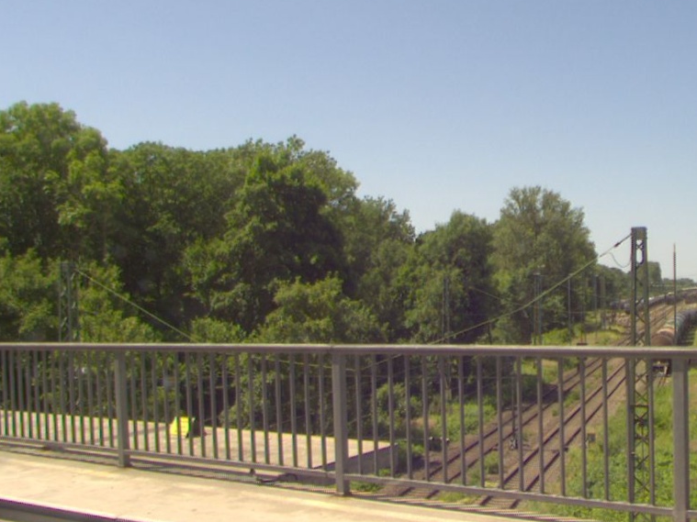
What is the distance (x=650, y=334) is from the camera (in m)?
22.5

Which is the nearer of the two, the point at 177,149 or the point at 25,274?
the point at 25,274

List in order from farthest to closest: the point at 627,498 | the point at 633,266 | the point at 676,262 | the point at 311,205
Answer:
the point at 311,205, the point at 676,262, the point at 627,498, the point at 633,266

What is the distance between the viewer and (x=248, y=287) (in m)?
68.6

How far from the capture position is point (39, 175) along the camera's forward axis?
6977cm

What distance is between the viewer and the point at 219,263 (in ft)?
230

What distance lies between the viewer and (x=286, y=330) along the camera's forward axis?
5112 centimetres

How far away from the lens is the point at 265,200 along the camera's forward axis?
228 ft

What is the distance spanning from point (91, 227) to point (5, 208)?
6389 mm

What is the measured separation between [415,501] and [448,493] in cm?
186

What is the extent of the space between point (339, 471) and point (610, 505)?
105ft

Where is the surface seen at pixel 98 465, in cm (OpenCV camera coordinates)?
(-209, 167, 780)

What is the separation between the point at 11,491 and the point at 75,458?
1.18 metres

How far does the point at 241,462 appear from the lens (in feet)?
22.0

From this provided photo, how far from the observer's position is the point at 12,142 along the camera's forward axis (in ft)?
222

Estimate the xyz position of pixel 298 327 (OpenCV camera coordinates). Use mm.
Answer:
(-2736, 3679, 51773)

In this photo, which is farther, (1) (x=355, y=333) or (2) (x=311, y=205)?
(2) (x=311, y=205)

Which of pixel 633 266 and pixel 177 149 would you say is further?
pixel 177 149

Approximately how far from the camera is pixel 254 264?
68970 millimetres

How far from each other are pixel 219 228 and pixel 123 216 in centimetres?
755

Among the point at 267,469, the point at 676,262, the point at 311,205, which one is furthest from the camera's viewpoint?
the point at 311,205

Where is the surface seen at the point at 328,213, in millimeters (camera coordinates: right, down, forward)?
(-1540, -3862, 78941)

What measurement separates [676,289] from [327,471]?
48032 millimetres
